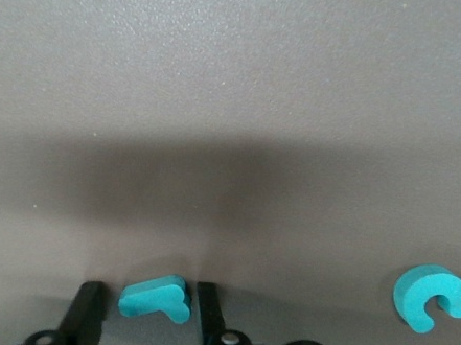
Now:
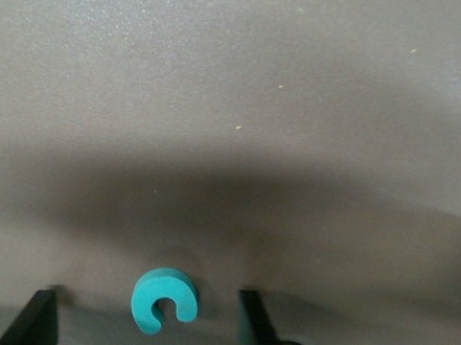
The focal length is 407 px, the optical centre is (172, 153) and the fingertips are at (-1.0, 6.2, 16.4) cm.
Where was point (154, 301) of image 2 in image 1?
[428, 299]
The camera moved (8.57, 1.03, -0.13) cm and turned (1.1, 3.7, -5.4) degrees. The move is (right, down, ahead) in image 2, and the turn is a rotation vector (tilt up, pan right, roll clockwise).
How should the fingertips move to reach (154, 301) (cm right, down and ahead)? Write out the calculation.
Match in image 1: (428, 299)
Lens distortion: small
Corrected for the turn = (428, 299) rotated by (-1.1, -3.7, 5.4) degrees = (380, 324)
Disparity in x = 380 - 154 = 226 px
Pixels from centre = 380 - 172 = 208 px
Depth = (focal length * move right - pixels from centre * move ahead) / disparity = (407 * 8.57 - 208 * (-0.13)) / 226 = (3487.99 - (-27.04)) / 226 = 3515.03 / 226 = 15.6 cm
Right of the camera = (x - centre x) * depth / focal length = (154 - 172) * 15.6 / 407 = -0.7 cm
Down from the camera = (y - centre y) * depth / focal length = (301 - 153) * 15.6 / 407 = 5.7 cm
Offset = (right, down, depth) - fingertips = (-0.7, 5.7, 15.6) - (-1.0, 6.2, 16.4) = (0.3, -0.5, -0.8) cm
If I closed now, would that point be between the fingertips? yes
